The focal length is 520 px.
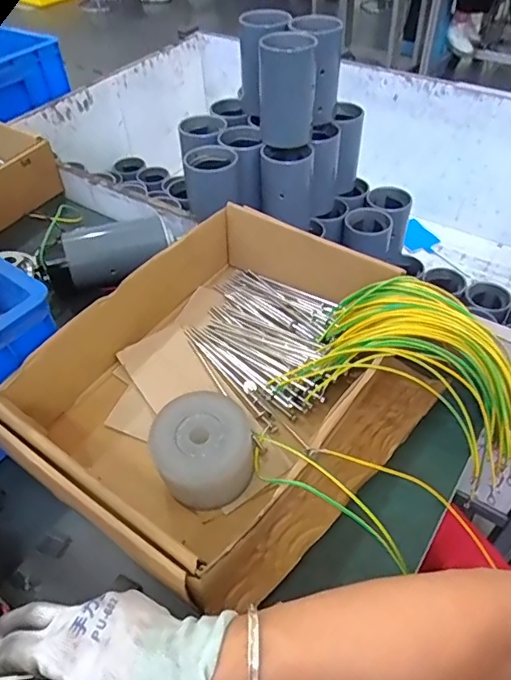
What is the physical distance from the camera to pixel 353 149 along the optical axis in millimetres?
830

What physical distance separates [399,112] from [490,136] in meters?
0.186

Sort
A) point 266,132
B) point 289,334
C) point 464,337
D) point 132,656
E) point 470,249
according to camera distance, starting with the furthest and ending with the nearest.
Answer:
point 470,249
point 266,132
point 289,334
point 464,337
point 132,656

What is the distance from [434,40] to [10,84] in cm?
214.2

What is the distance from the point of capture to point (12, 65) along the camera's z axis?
1007 millimetres

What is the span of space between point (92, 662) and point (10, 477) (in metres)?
0.257

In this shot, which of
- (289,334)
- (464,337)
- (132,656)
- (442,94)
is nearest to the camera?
(132,656)

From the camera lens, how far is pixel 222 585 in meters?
0.432

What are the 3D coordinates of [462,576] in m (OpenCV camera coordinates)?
(0.136, 0.156, 0.340)

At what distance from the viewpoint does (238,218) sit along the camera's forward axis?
2.052ft

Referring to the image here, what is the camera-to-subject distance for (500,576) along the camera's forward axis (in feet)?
1.106

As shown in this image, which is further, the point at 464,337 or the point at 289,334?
the point at 289,334

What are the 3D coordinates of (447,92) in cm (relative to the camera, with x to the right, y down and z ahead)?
(36.6, -47.2, 98.1)

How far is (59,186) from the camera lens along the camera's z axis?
2.762ft

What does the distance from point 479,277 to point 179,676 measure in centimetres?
96.0

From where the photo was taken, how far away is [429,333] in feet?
1.601

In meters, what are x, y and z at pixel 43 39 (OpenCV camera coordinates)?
(-0.431, -0.612, 1.047)

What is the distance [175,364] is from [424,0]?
7.984ft

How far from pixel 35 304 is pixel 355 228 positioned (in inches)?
19.76

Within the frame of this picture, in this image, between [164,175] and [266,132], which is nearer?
[266,132]

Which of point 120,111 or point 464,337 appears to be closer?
point 464,337

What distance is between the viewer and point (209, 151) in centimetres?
72.1

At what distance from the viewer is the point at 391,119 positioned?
1073mm
